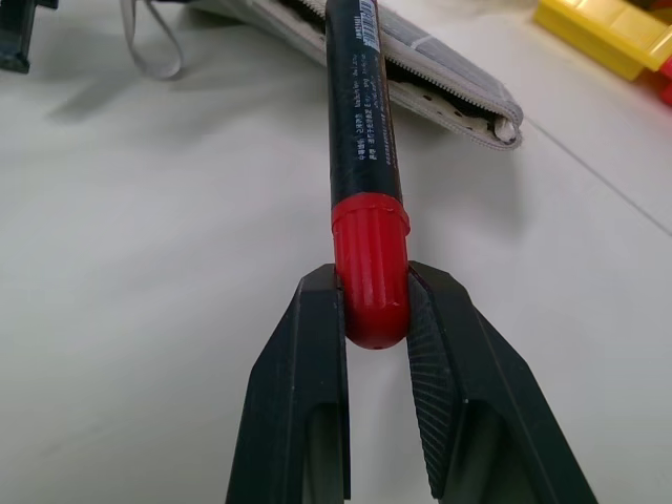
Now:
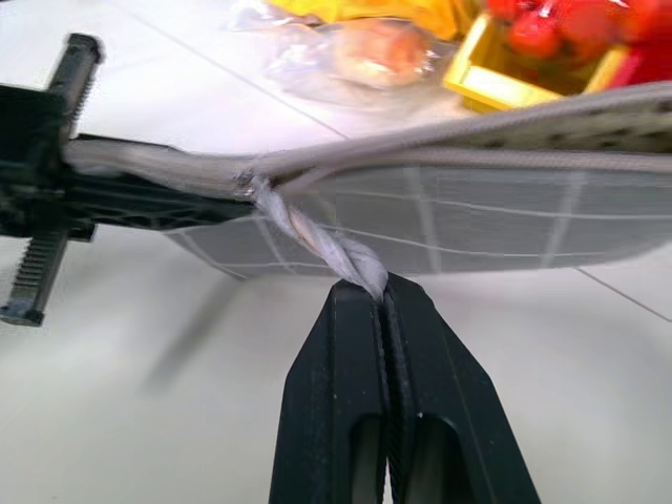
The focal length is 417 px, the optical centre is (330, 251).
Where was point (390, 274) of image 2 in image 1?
on the gripper
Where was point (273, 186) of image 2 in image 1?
out of view
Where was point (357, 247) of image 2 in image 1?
moved
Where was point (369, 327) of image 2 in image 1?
on the gripper
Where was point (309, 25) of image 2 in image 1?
out of view
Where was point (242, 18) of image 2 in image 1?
out of view
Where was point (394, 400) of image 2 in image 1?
on the gripper
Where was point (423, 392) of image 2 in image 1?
on the gripper
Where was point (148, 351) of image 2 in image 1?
[141, 166]
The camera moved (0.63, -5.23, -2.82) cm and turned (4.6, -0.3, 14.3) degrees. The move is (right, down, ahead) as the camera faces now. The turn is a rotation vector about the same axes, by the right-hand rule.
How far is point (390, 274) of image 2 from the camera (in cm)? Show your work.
Match in image 1: it moves with the camera, so can't triangulate
Depth ≈ 8.6 cm
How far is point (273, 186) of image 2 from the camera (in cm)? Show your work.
Match in image 1: out of view, so can't triangulate
Depth ≈ 10.2 cm
